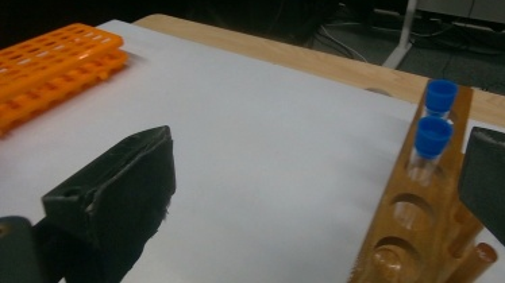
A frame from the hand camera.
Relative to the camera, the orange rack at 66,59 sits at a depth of 38.3 cm.
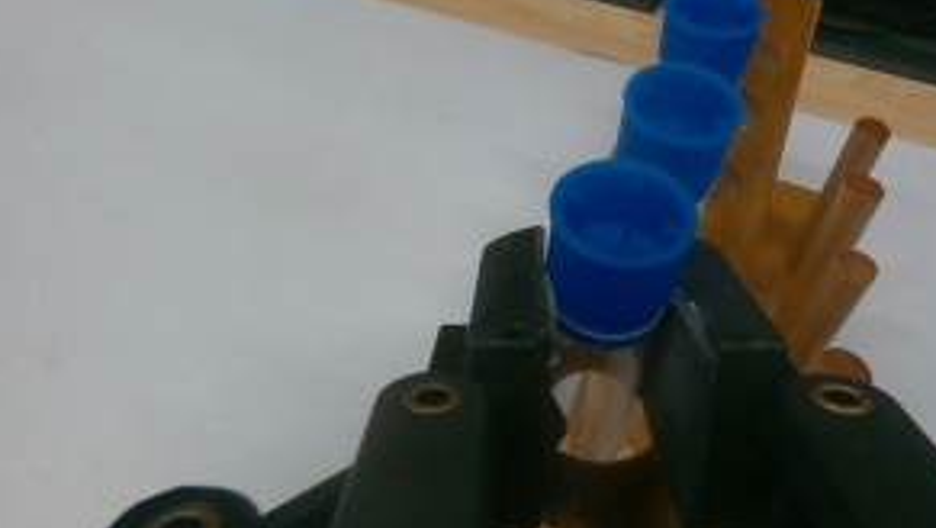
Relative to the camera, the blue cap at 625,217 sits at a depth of 8.0 cm.
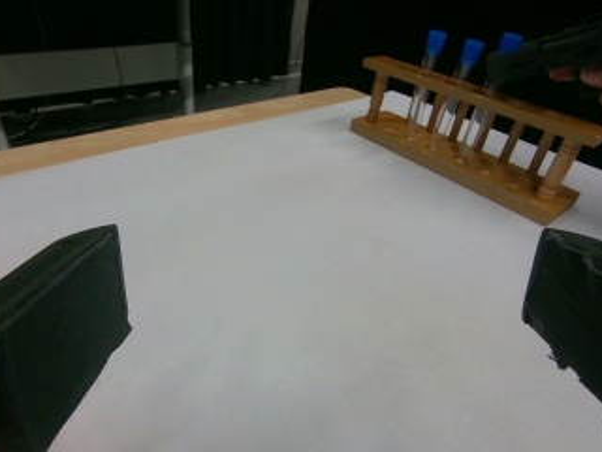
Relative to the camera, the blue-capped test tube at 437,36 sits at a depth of 38.7 cm.
